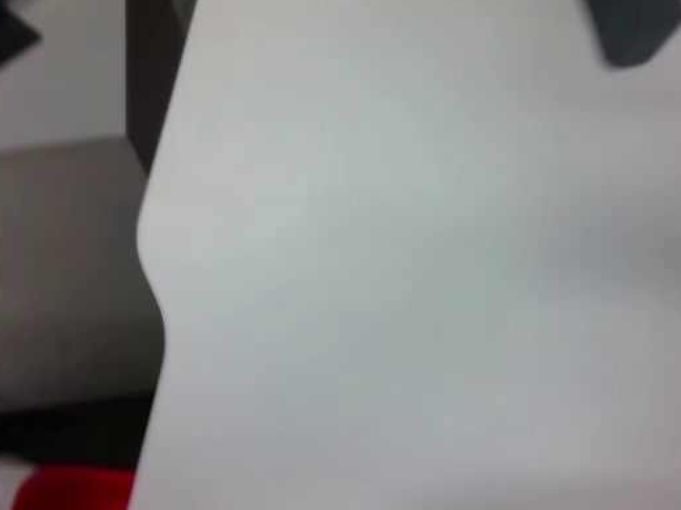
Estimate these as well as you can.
For the log: distance between pixel (390, 279) and pixel (8, 329)? In m, please. 0.684
So is pixel (99, 287) further from the camera than 0.5 m, would you say? yes
pixel (323, 361) or pixel (239, 37) nearer to camera pixel (323, 361)
Depth estimate for pixel (8, 329), please. In m, please. 0.870
